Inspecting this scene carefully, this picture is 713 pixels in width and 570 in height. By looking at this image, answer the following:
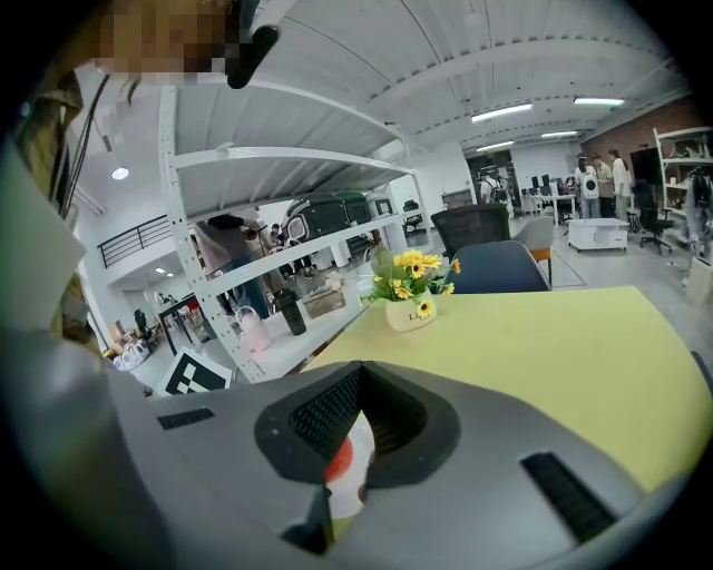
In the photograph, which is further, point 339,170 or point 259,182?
point 339,170

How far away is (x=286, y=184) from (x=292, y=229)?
0.41 meters

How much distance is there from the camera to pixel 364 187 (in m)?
1.76

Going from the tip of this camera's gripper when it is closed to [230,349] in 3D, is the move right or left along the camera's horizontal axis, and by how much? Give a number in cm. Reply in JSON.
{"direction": "left", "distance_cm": 40.6}

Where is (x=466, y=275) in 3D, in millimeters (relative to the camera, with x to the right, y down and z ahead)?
(430, -24, 620)

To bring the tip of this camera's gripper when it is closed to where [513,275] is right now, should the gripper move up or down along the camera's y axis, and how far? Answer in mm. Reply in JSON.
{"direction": "up", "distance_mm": 75}

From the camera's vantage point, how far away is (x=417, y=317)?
1.223 ft

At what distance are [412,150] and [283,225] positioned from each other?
5324 millimetres

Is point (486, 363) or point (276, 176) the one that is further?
point (276, 176)

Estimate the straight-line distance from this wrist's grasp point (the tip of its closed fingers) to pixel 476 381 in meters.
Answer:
0.24

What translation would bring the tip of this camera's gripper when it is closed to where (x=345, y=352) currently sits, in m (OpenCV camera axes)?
(-0.028, 0.118, 0.279)

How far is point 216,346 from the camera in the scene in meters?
2.01

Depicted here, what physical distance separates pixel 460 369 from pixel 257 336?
2.487 ft

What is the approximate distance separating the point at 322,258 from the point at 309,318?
3.64 m

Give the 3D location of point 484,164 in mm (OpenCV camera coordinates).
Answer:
(3926, -3733, 3992)

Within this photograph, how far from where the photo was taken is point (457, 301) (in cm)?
42.5

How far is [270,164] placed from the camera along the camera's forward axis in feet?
2.08

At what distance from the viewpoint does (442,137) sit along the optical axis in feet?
11.69

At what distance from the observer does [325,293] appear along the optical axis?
0.87 m

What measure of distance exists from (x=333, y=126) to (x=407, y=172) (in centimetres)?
81.7

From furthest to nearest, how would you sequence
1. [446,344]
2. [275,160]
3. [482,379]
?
[275,160]
[446,344]
[482,379]

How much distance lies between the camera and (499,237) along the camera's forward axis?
0.81 metres

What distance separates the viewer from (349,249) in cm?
448.4

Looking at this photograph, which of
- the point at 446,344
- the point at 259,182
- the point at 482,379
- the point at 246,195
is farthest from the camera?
the point at 246,195

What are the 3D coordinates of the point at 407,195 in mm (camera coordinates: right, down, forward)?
(1540, -2846, 5112)

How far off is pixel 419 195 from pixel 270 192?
58.72 inches

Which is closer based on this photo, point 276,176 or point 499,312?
point 499,312
